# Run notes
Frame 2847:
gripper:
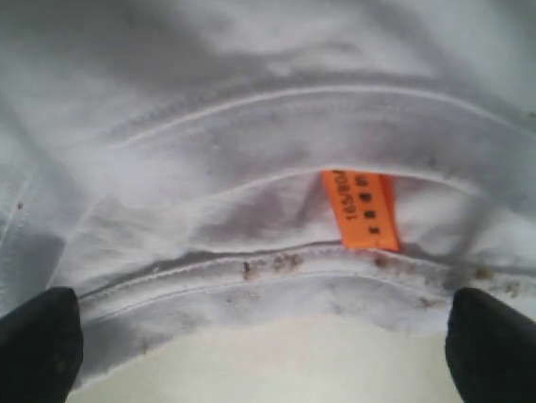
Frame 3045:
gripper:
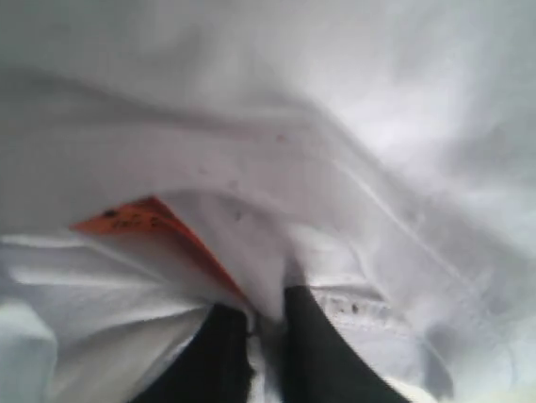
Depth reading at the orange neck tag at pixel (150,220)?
Somewhere near 10.8 centimetres.
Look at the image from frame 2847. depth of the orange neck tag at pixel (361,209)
About 11.9 centimetres.
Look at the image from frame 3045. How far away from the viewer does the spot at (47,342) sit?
Depth: 11.7 centimetres.
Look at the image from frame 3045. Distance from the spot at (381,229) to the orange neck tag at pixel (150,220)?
It's about 5.6 centimetres.
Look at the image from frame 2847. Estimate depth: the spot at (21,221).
Close to 12.8 centimetres.
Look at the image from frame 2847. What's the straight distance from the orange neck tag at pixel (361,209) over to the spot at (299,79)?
Close to 3.7 centimetres.
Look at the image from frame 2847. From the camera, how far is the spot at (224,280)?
13.9 centimetres from the camera.
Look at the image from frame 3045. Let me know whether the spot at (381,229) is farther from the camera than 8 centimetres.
yes
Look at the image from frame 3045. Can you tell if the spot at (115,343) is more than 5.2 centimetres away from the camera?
yes
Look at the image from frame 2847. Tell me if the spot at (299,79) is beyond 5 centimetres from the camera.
yes
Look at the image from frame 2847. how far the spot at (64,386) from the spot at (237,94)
Around 8.0 centimetres, point to point.
